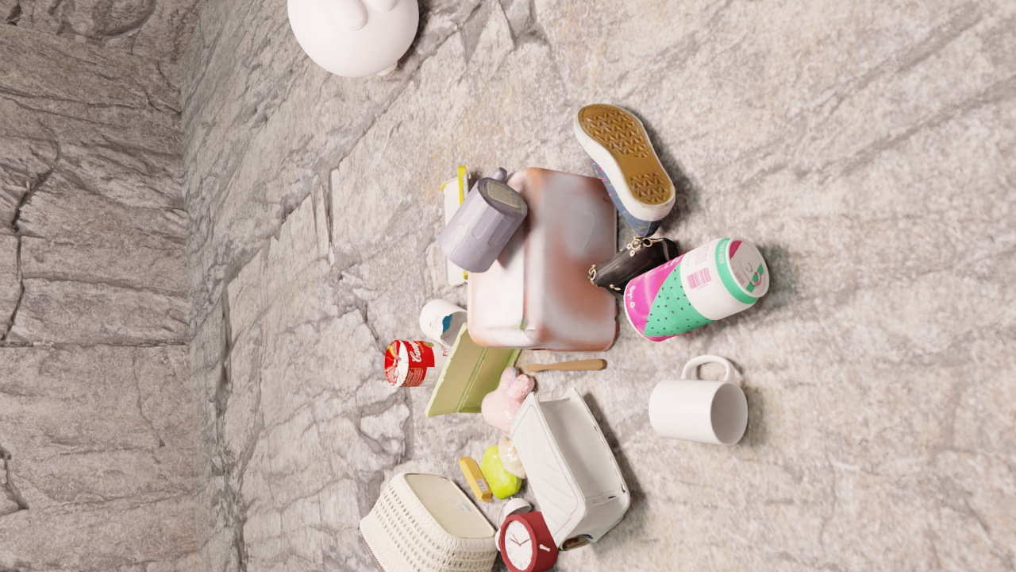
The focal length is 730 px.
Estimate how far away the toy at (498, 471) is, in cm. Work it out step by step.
Edges: (485, 449), (517, 491)
True span across the line of sight ≈ 8.7 cm
Apparent span = √((517 − 485)² + (491 − 449)²) = 53 px
Depth = focal length × true span ÷ apparent span = 730 × 8.7 ÷ 53 = 119.8 cm
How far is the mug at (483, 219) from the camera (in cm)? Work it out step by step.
Edges: (509, 186), (454, 264)
True span across the line of sight ≈ 13.0 cm
Apparent span = √((509 − 454)² + (264 − 186)²) = 95 px
Depth = focal length × true span ÷ apparent span = 730 × 13.0 ÷ 95 = 99.9 cm
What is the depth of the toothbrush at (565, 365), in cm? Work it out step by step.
Edges: (524, 368), (607, 363)
True span across the line of sight ≈ 12.7 cm
Apparent span = √((607 − 524)² + (368 − 363)²) = 83 px
Depth = focal length × true span ÷ apparent span = 730 × 12.7 ÷ 83 = 111.7 cm
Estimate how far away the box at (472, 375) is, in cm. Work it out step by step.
Edges: (467, 327), (425, 414)
True span across the line of sight ≈ 15.9 cm
Apparent span = √((467 − 425)² + (414 − 327)²) = 97 px
Depth = focal length × true span ÷ apparent span = 730 × 15.9 ÷ 97 = 119.7 cm
